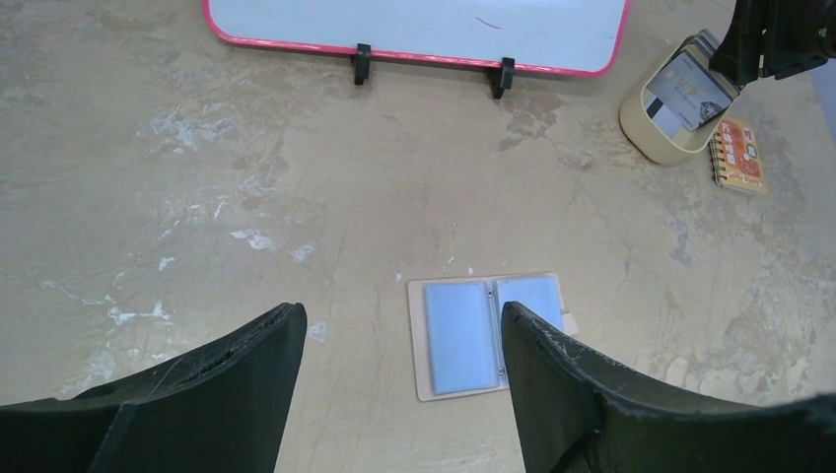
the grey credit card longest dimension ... 8.6cm
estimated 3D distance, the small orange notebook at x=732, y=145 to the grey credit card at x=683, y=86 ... 11.0cm
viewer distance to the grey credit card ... 52.2cm
